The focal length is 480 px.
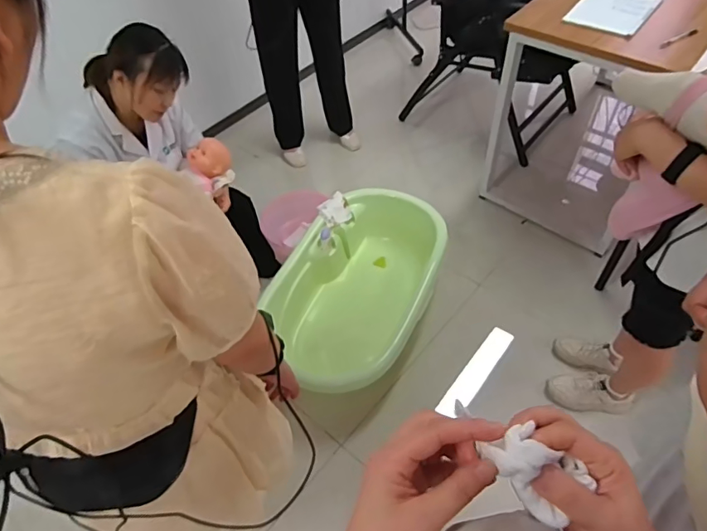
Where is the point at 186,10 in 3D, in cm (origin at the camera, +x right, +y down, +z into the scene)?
(-64.2, -98.0, 189.2)

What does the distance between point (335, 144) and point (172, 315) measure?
1980 millimetres

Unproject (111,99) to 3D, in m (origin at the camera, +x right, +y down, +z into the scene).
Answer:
(-0.648, -0.444, 1.306)

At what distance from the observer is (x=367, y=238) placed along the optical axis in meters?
1.88

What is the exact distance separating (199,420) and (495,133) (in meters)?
1.54

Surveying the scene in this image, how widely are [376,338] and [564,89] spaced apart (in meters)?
1.46

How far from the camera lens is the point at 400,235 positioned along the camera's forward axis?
5.979 ft

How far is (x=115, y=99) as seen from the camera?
130.4 cm

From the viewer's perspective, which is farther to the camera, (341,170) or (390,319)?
(341,170)

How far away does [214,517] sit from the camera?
2.608 ft

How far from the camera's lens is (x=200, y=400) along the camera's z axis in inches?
28.05

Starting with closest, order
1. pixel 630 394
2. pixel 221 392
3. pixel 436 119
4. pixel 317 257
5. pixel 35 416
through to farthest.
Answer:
pixel 35 416, pixel 221 392, pixel 630 394, pixel 317 257, pixel 436 119

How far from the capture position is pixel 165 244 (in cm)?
43.8

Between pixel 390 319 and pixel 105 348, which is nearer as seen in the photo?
pixel 105 348

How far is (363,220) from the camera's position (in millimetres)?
1854

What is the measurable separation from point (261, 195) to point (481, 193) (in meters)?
1.06

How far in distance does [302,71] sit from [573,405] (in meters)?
1.66

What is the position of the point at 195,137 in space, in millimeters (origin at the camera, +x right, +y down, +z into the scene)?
(-514, -414, 1576)

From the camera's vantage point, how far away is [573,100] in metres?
2.33

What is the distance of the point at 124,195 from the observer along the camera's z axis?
41.9 cm

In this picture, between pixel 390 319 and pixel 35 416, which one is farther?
pixel 390 319

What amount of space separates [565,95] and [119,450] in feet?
7.47

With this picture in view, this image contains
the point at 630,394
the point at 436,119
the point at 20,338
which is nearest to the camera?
the point at 20,338
